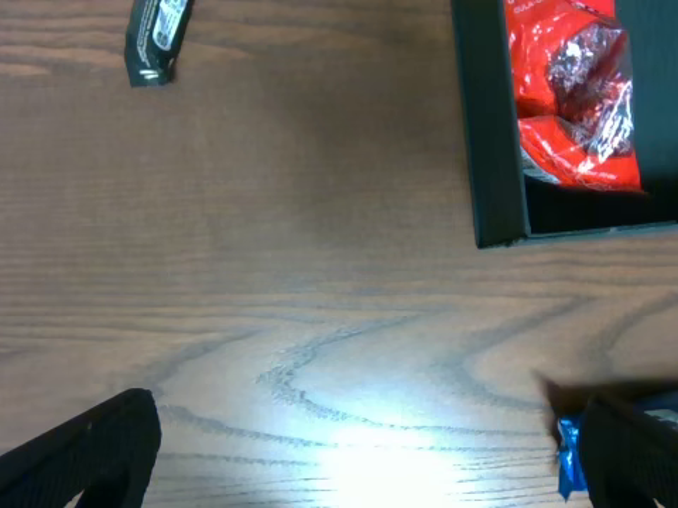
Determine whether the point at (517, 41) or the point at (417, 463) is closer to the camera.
the point at (517, 41)
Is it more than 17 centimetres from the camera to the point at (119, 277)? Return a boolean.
true
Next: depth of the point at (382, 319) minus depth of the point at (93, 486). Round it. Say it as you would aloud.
twenty-one centimetres
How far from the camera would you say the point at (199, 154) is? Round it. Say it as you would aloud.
thirty centimetres
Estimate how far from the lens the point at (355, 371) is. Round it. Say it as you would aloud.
thirty centimetres
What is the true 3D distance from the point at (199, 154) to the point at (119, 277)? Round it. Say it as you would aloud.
ten centimetres
